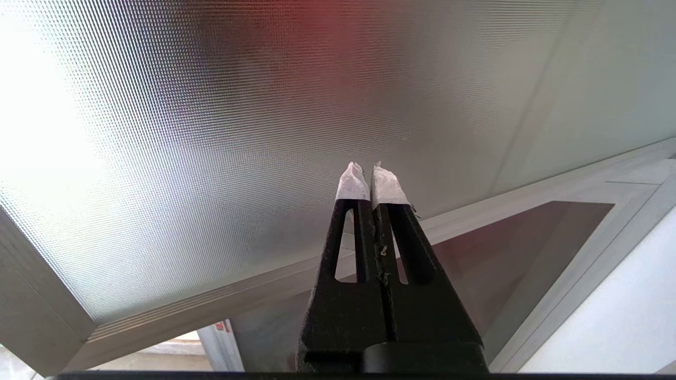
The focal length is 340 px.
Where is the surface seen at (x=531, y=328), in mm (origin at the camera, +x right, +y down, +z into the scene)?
(380, 270, 659)

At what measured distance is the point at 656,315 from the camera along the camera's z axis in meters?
0.446

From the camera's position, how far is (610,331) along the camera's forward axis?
516mm

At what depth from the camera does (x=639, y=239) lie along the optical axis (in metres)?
0.467

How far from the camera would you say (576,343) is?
1.922 feet

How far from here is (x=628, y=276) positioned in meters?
0.490

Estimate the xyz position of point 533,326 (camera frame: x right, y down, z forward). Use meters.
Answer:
(0.381, 0.265, 0.652)

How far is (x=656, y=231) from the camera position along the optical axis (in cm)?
44.8

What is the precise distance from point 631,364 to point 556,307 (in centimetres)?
12.8

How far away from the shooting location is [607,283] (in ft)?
1.730

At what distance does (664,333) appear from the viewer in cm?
43.4

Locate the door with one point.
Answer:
(212,131)
